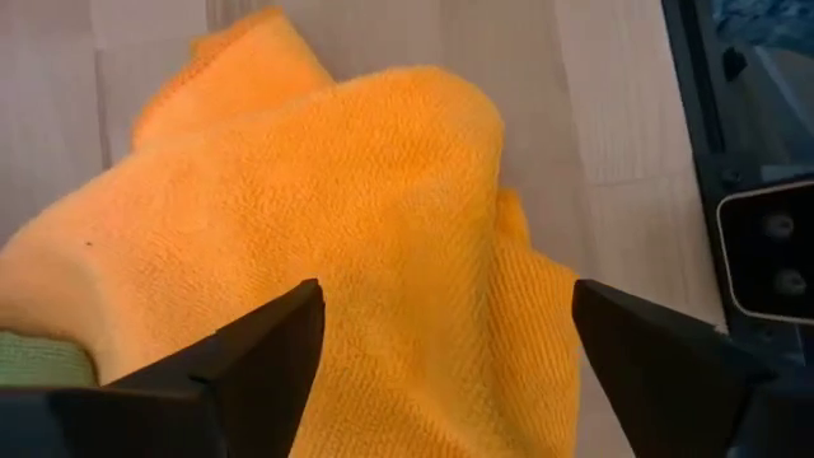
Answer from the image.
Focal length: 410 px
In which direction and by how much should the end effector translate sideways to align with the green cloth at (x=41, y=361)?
Roughly 12.7 centimeters to the left.
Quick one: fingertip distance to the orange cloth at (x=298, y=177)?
5.6 centimeters in a straight line.
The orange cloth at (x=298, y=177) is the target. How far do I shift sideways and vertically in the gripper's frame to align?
Shift 4.3 centimeters to the left and 3.0 centimeters up.
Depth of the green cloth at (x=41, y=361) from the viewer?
Depth: 12.9 centimeters.
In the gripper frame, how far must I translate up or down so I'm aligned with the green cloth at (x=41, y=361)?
Target offset 2.7 centimeters down.
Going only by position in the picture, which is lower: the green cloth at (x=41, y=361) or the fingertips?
The green cloth at (x=41, y=361) is lower in the picture.
